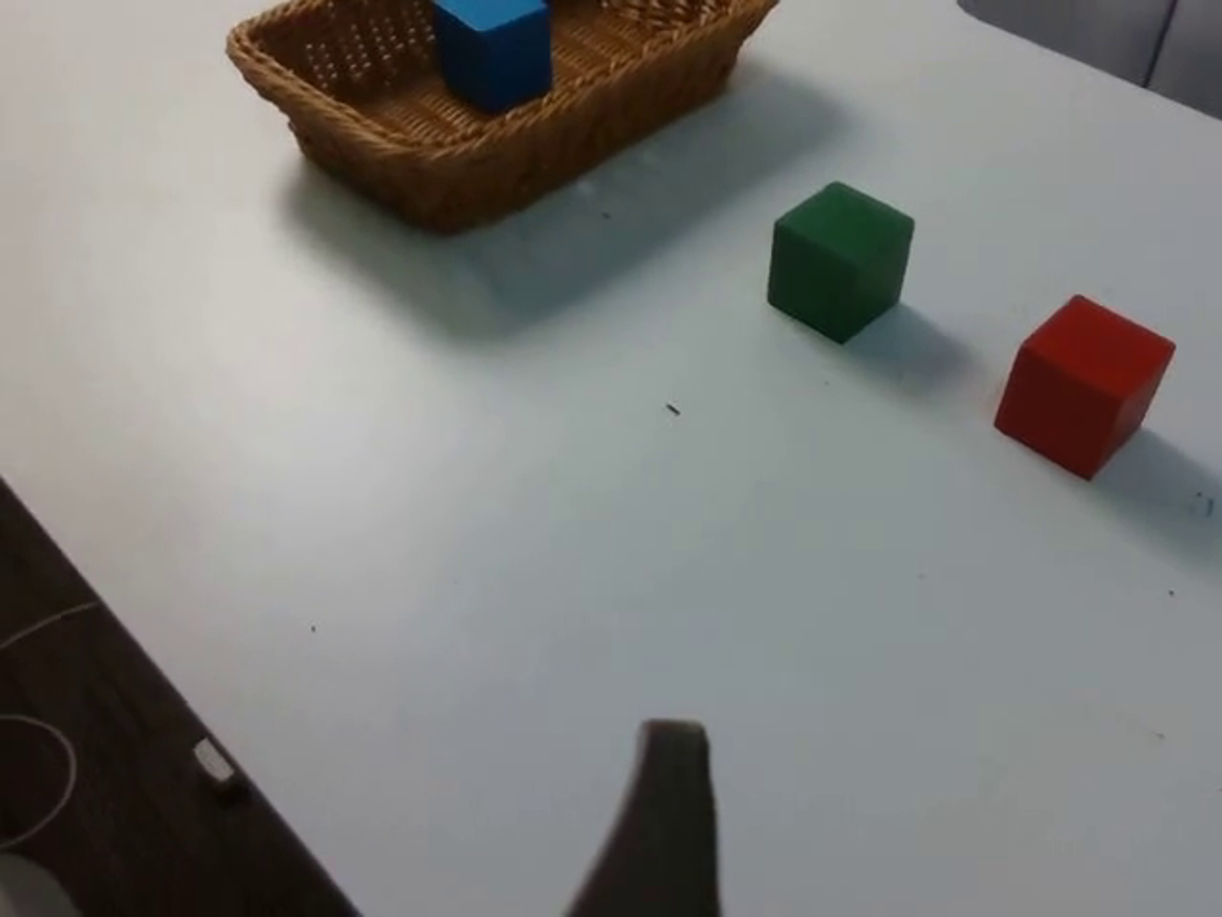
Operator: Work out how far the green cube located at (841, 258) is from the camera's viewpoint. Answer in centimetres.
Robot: 55.4cm
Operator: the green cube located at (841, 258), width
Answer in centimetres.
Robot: 7.5cm
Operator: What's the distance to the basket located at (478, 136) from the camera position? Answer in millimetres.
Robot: 582mm
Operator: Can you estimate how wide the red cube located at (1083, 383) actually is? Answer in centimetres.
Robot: 6.6cm
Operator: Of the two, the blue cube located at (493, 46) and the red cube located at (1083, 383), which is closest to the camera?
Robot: The red cube
